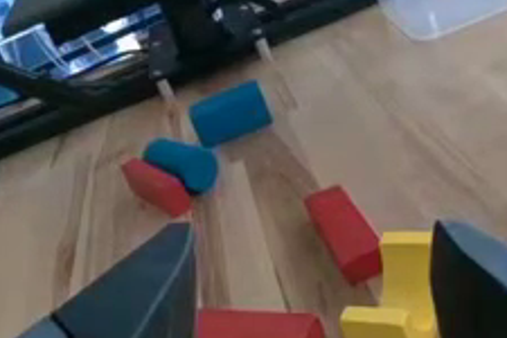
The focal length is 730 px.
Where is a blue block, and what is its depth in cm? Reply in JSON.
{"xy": [230, 113], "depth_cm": 57.9}
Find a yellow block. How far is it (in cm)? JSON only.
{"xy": [390, 330], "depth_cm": 30.1}
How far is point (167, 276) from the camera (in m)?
0.086
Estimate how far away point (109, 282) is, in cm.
8.4
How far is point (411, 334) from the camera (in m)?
0.301
